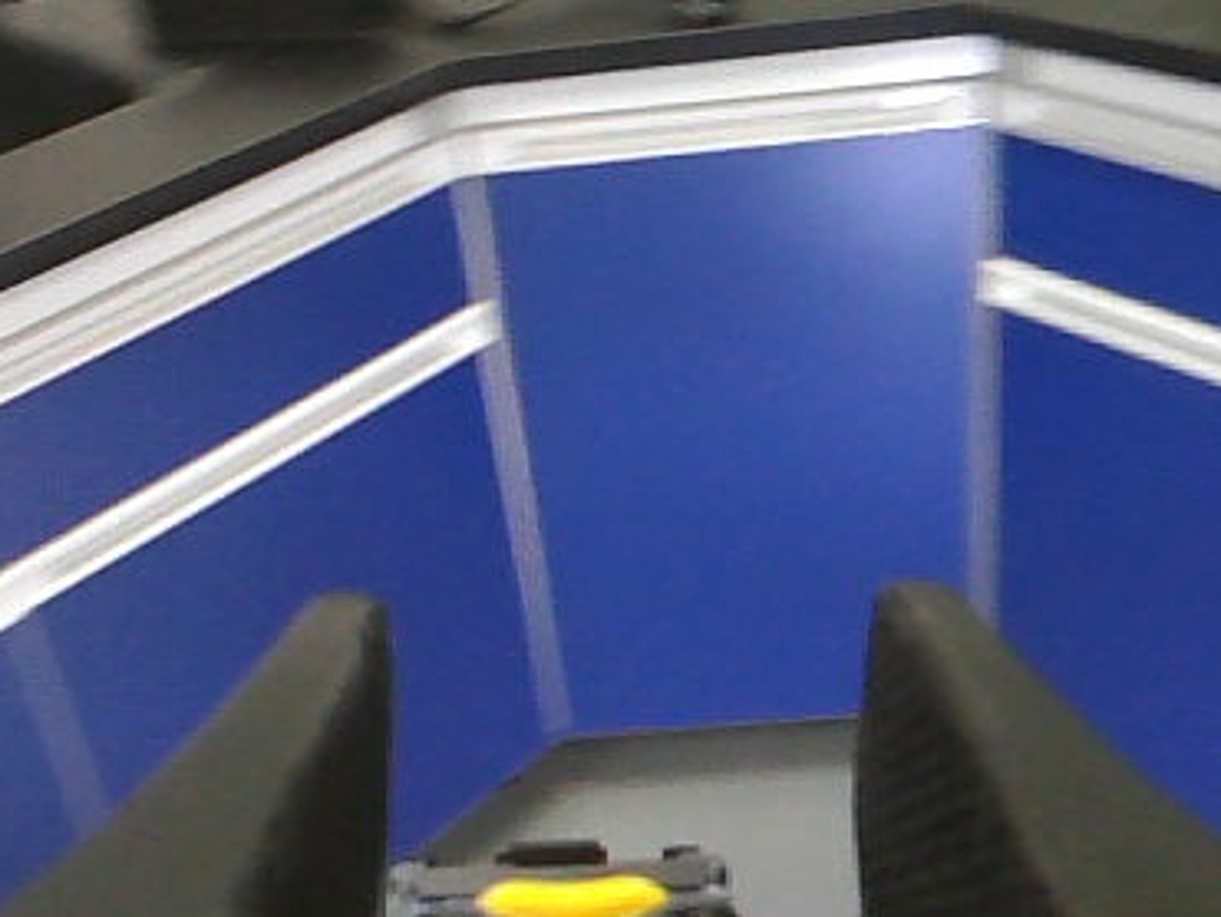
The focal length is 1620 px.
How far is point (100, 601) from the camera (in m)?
1.097
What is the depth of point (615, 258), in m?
1.244
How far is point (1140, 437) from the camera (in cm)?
121.1
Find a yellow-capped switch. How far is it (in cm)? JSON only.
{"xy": [552, 908], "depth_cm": 13.2}
